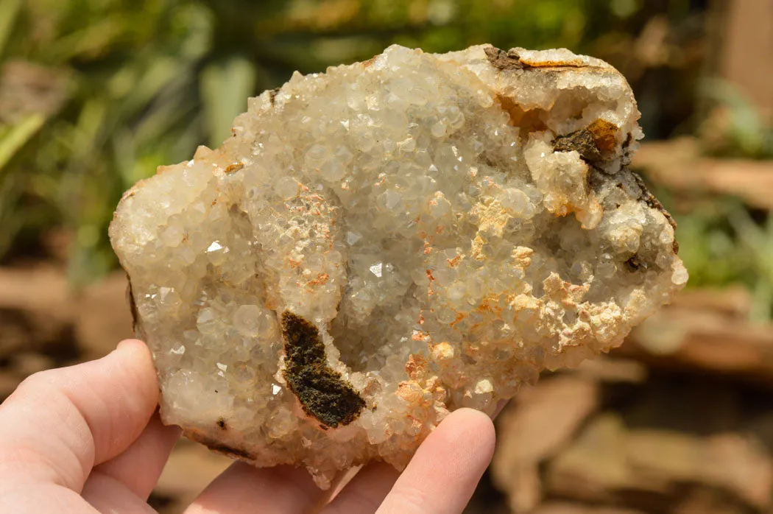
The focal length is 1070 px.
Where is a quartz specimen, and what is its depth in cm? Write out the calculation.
Position in the image: (392, 250)
Edge pixels: (144, 339), (639, 138)
Size in pixels = √((639 − 144)² + (339 − 138)²) = 534 px
Real size ≈ 14.0 cm
Distance = focal length × real size / size in pixels = 1070 × 14.0 / 534 = 28.1 cm
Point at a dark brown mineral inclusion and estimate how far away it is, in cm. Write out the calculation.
Position in the image: (316, 375)
Edge pixels: (282, 314), (344, 423)
Size in pixels = √((344 − 282)² + (423 − 314)²) = 125 px
Real size ≈ 3.2 cm
Distance = focal length × real size / size in pixels = 1070 × 3.2 / 125 = 27.4 cm
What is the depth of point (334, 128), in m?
0.279
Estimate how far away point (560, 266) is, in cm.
28.5
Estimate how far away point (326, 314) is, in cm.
27.2
